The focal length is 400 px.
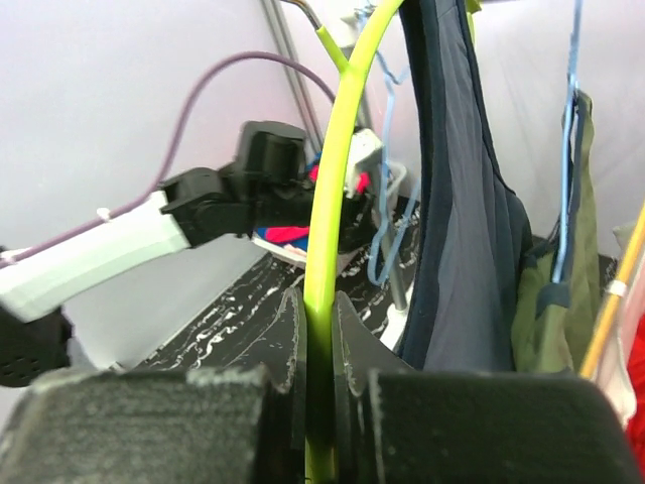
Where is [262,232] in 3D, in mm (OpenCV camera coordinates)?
(-149, -32, 919)

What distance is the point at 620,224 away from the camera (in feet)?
2.190

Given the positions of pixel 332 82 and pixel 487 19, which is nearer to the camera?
pixel 487 19

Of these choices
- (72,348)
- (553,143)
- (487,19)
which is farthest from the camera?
(553,143)

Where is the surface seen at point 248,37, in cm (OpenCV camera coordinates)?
(-17.1, -45.7, 85.9)

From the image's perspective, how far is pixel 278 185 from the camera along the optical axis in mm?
444

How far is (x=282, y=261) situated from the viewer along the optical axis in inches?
38.42

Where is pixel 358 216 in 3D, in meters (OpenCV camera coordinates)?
(0.040, -0.038, 0.497)

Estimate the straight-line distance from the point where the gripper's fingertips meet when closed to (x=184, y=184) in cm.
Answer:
32.9

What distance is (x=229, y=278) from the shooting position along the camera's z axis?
0.983m

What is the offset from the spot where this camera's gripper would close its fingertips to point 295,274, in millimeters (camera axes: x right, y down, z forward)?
(-70, 47, 777)

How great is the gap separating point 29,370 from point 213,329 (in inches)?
18.64

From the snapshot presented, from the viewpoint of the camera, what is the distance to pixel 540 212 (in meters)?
0.761

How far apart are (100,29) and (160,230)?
1.583 feet

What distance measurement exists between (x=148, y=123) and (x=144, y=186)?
12.5cm

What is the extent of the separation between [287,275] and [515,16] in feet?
2.154

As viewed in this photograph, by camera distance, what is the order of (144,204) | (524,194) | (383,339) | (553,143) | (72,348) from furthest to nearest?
(524,194) → (553,143) → (72,348) → (144,204) → (383,339)

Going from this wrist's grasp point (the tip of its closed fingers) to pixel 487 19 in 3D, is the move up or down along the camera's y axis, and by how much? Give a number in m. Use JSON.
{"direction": "up", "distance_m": 0.361}

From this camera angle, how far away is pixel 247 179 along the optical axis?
42.4 cm

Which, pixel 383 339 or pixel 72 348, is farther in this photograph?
pixel 72 348

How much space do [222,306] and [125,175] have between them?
351 millimetres

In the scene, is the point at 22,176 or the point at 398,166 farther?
the point at 398,166

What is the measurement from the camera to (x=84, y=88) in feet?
2.230

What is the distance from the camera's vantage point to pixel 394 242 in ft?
2.031

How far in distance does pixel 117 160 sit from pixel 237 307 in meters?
0.394

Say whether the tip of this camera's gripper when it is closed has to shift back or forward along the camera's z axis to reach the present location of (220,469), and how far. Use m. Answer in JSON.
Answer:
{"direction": "back", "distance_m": 0.114}

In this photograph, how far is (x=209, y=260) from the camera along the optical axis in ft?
3.198
